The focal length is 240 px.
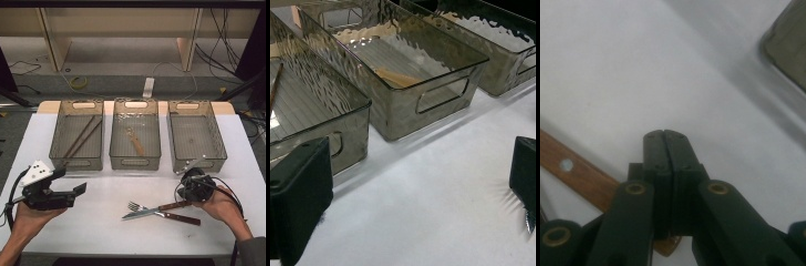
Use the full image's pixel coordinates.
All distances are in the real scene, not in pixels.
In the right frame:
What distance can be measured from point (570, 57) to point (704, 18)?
0.258 feet

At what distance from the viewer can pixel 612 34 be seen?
0.433 ft

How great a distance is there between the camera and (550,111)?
0.397 feet

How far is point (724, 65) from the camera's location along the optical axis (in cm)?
13.6

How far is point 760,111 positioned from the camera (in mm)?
133

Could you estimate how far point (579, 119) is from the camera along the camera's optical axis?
122mm

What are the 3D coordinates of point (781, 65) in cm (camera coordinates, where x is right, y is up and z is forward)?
(5.5, 3.5, 13.3)

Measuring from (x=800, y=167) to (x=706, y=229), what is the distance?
87 millimetres

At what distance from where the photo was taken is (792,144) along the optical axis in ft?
0.433

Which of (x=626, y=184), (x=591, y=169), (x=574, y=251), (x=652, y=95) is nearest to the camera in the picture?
(x=574, y=251)

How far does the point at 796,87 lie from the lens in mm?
137

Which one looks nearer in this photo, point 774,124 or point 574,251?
point 574,251

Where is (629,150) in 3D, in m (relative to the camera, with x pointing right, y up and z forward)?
(-0.023, -0.009, 0.122)

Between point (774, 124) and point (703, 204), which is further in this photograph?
point (774, 124)

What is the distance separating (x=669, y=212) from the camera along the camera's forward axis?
0.078m

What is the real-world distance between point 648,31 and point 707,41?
1.33 inches

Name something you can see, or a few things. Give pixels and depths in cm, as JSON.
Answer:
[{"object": "knife", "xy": [540, 150], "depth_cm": 10.6}]

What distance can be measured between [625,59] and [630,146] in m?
0.048
